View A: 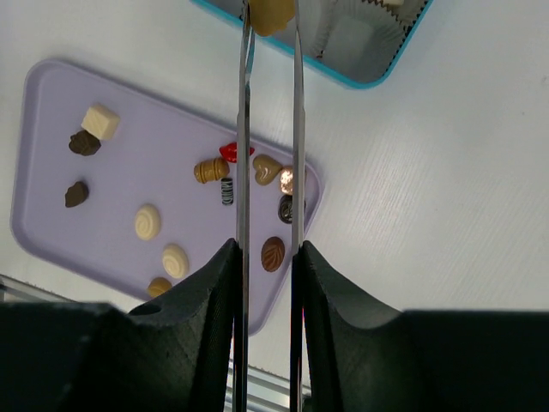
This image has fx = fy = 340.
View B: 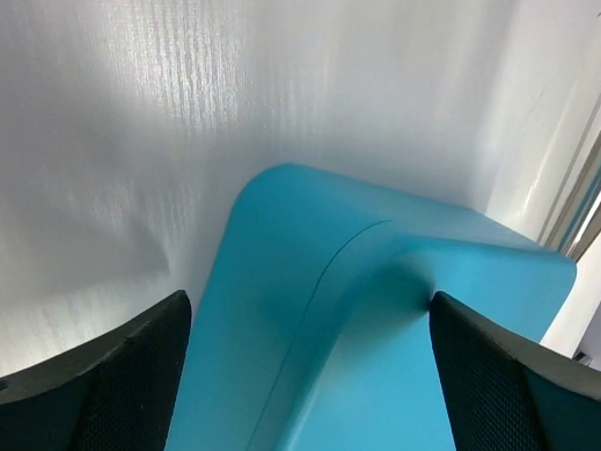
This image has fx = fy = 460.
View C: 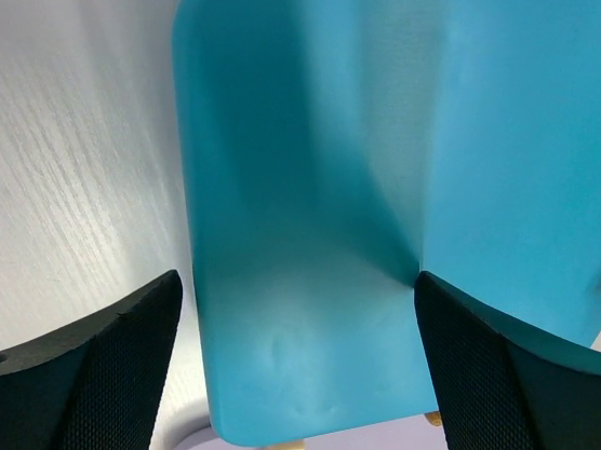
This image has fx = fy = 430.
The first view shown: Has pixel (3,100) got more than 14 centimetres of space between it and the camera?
Yes

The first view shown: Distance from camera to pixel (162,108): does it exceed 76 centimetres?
No

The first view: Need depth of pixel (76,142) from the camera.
Roughly 32.3 centimetres

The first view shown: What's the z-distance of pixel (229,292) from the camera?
Roughly 9.5 centimetres

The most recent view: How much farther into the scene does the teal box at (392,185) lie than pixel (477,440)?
Roughly 2.9 centimetres

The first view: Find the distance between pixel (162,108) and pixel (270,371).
Roughly 32.3 centimetres

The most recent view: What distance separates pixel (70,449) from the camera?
Roughly 7.8 centimetres

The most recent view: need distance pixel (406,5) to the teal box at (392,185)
Roughly 4.8 centimetres

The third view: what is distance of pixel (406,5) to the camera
Roughly 10.3 centimetres

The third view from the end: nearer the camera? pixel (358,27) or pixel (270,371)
Pixel (358,27)

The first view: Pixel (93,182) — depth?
Roughly 35.2 centimetres

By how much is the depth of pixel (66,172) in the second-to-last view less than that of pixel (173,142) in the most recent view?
4.5 centimetres

